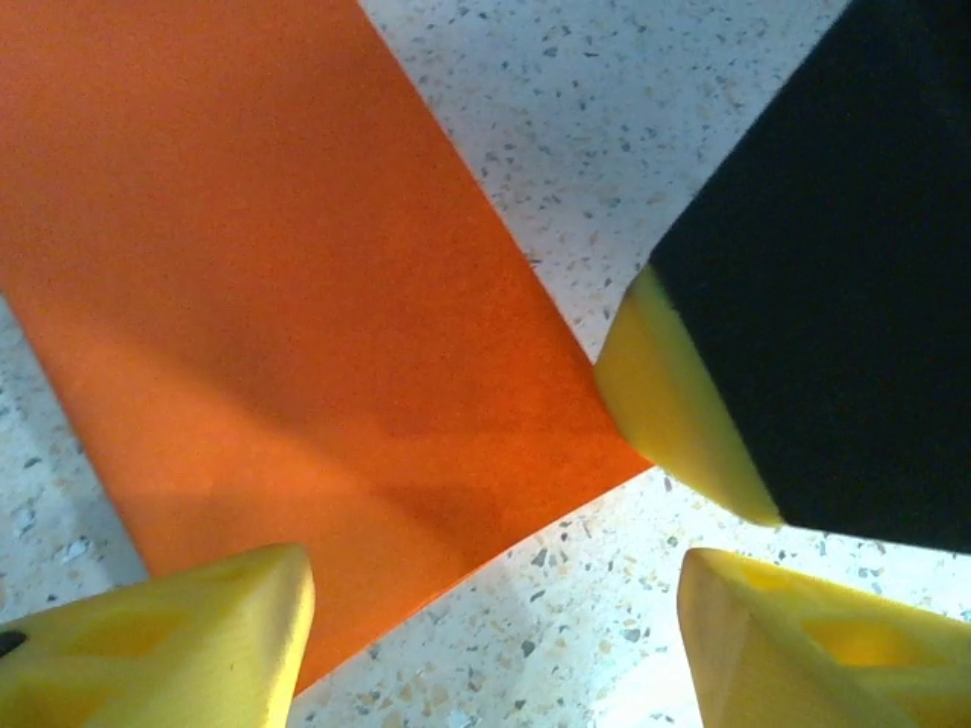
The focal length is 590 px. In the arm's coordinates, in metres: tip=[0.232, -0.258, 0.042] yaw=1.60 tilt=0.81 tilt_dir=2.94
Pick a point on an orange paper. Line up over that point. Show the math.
Orange paper: pixel (298, 337)
Where the gripper would land: (460, 573)
Error right in the picture: about -0.037 m
Error up in the picture: about 0.048 m
Picture right, in the arm's axes = (cos(yaw), sin(yaw)) = (cos(1.60), sin(1.60)) = (-0.029, 1.000)
Picture up, in the arm's axes = (-sin(yaw), cos(yaw)) = (-1.000, -0.029)
Move = error right * picture right + error up * picture up = -0.037 * (-0.029, 1.000) + 0.048 * (-1.000, -0.029) = (-0.047, -0.038) m
Target = tip + move = (0.232, -0.258) + (-0.047, -0.038) = (0.185, -0.296) m
Distance to move = sqrt((-0.047)^2 + (-0.038)^2) = 0.060 m
Already lined up (within 0.02 m)? 0.060 >= 0.02, so no
